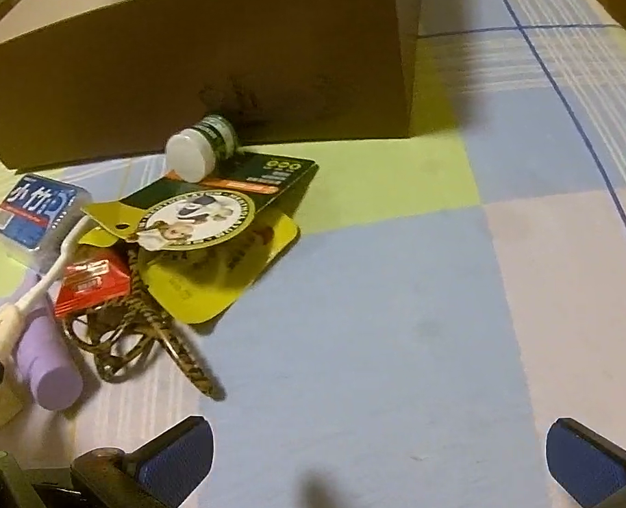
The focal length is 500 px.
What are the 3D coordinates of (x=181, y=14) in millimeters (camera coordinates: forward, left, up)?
(246, 73, 128)

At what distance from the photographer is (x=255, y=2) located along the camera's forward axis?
0.235 meters

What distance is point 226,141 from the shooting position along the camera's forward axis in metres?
0.297

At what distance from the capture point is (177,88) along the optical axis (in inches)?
11.47

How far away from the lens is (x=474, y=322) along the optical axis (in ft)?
0.714

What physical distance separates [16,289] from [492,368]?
29.6 centimetres

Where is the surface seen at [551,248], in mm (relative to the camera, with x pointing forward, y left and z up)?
(230, -116, 4)

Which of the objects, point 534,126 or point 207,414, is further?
point 534,126

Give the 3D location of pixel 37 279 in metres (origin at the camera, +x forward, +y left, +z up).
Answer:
(0.295, 0.179, -0.013)

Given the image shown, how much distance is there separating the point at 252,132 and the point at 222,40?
68 millimetres

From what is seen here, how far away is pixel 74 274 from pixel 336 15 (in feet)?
0.619

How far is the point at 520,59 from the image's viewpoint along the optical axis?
1.045ft

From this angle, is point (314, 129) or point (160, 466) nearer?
point (160, 466)

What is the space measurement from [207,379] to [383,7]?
193 millimetres

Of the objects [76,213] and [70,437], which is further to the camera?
[76,213]

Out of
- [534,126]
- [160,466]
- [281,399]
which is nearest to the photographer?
[160,466]

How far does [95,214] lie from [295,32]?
5.59 inches

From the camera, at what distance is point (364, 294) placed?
9.39 inches

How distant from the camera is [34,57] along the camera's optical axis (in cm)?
27.7

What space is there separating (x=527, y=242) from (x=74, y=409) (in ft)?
0.814

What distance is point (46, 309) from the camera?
0.849 ft

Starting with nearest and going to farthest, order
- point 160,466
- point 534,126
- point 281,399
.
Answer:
point 160,466 < point 281,399 < point 534,126

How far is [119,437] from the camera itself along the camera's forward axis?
8.87 inches
